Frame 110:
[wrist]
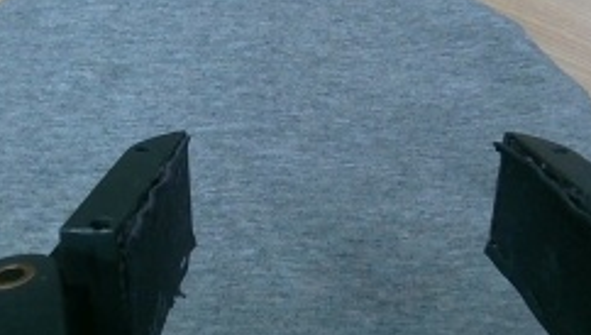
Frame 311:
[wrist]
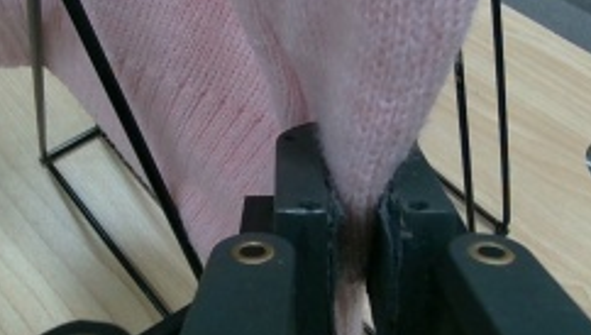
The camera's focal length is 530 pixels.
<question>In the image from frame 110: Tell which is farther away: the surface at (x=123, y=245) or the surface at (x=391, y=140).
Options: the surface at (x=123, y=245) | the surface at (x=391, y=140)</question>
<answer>the surface at (x=391, y=140)</answer>
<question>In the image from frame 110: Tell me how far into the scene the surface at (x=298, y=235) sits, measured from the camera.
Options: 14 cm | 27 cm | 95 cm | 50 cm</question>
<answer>14 cm</answer>
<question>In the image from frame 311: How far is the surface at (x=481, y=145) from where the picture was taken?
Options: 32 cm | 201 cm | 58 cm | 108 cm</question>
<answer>32 cm</answer>
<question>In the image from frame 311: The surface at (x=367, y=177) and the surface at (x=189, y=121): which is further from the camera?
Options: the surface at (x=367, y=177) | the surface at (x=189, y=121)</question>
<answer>the surface at (x=189, y=121)</answer>
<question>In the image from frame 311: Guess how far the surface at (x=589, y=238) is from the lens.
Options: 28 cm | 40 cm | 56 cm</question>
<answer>28 cm</answer>
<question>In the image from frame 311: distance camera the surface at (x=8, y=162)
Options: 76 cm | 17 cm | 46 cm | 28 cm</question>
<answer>28 cm</answer>
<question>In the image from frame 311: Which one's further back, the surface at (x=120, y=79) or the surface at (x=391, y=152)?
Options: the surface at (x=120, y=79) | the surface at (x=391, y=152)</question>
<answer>the surface at (x=120, y=79)</answer>
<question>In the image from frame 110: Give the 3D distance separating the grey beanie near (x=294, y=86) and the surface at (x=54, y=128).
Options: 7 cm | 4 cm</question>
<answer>7 cm</answer>
